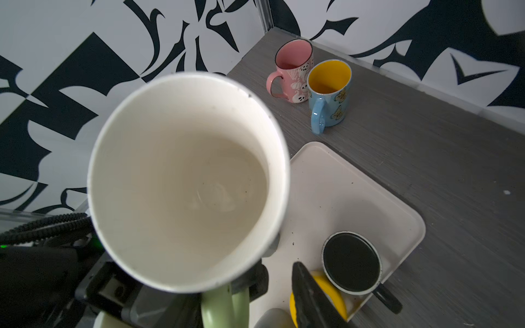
Question: With respect to the gripper's fingertips, which is farther: the blue mug @ <329, 79> or the cream rectangular plastic tray @ <338, 201>? Answer in JSON.
Answer: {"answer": "blue mug"}

Question: Toward the black mug @ <352, 267>: does the blue mug @ <329, 79> go closer to the camera or farther from the camera? Answer in JSON.
Answer: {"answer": "closer"}

Question: Tell me if the fingertips are on the left or right side of the black mug @ <352, 267> as seen in the image. Answer in JSON.
Answer: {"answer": "left"}

Question: Image question: is the blue mug @ <329, 79> up or down from the black mug @ <352, 267>? Answer in JSON.
Answer: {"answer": "up"}

